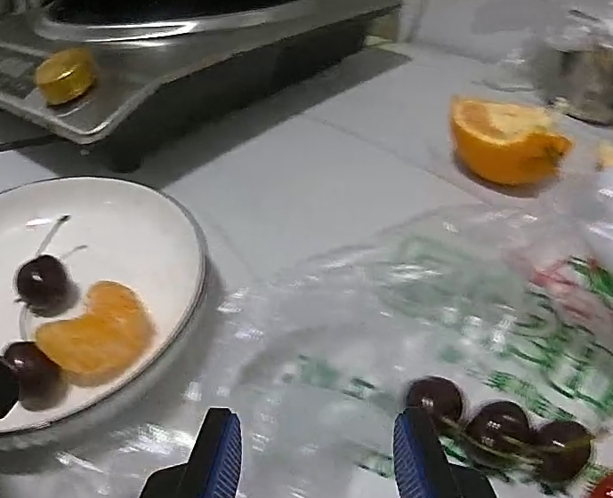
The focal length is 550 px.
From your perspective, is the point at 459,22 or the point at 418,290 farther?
the point at 459,22

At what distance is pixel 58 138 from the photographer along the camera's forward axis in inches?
16.70

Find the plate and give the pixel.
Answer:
[145, 222]

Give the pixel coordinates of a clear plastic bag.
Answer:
(502,319)

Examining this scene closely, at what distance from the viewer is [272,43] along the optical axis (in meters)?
0.392

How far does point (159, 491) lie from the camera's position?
88 millimetres

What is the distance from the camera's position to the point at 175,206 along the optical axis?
0.286 metres

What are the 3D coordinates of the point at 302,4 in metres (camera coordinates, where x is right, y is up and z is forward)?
(-0.004, 0.213, 0.445)

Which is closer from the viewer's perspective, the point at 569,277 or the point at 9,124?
the point at 569,277

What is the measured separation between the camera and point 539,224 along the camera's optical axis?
220mm

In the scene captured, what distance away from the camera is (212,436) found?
10.6 cm

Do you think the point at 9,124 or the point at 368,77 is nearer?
the point at 9,124

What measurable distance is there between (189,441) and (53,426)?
5.6 cm

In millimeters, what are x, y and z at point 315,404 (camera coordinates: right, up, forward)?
(4, -67, 230)

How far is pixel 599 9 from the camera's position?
0.441 m

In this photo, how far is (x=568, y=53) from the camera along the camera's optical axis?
469 mm

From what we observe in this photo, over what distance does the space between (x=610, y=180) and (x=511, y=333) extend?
0.306ft

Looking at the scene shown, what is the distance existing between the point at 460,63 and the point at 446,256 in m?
0.447

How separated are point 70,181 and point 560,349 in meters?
0.292
